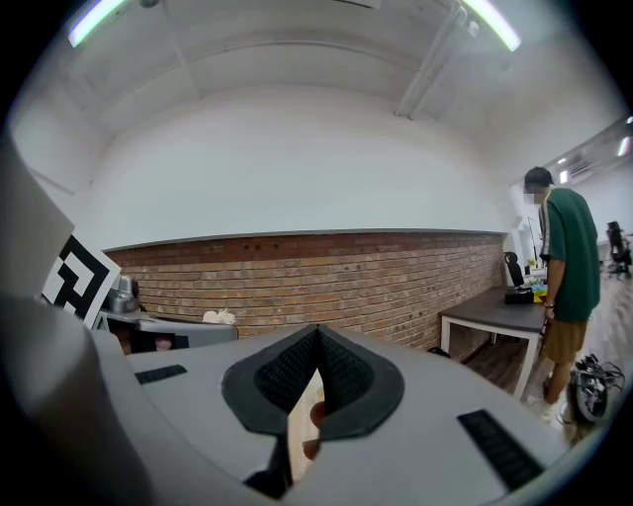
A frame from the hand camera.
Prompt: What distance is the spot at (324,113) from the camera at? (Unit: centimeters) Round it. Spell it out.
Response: One hundred four centimetres.

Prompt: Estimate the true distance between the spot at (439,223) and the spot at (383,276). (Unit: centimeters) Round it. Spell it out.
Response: Sixty-five centimetres.

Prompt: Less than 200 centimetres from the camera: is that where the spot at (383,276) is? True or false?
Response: True.

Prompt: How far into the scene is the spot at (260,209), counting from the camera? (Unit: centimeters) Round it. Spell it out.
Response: Eighty-three centimetres.

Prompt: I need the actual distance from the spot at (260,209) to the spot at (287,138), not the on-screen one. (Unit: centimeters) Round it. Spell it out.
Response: Sixty centimetres.

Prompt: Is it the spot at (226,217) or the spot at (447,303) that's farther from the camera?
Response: The spot at (447,303).

